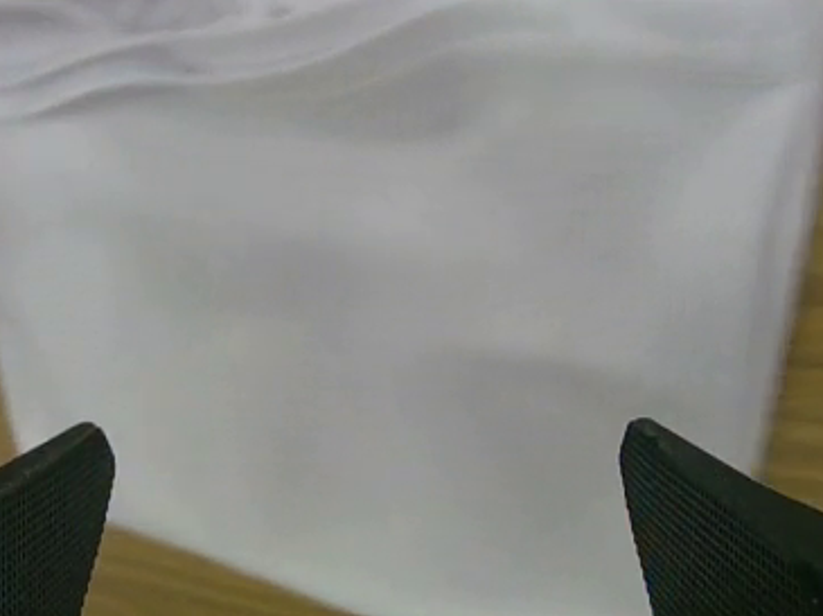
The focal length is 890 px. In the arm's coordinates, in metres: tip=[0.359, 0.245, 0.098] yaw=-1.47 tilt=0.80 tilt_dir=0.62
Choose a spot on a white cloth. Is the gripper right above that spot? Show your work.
White cloth: at (361, 244)
Spot straight below the gripper: (520, 344)
Offset right in the picture ≈ -0.044 m
Offset up in the picture ≈ 0.023 m
Picture right, in the arm's axes = (cos(yaw), sin(yaw)) = (cos(-1.47), sin(-1.47)) = (0.101, -0.995)
Picture up, in the arm's axes = (-sin(yaw), cos(yaw)) = (0.995, 0.101)
Move = offset right × picture right + offset up × picture up = -0.044 × (0.101, -0.995) + 0.023 × (0.995, 0.101) = (0.018, 0.046) m
New position = tip + move = (0.359, 0.245) + (0.018, 0.046) = (0.377, 0.291) m
Distance to move = √(0.018² + 0.046²) = 0.049 m
Lined up (within 0.02 m)? 0.049 ≥ 0.02, so no
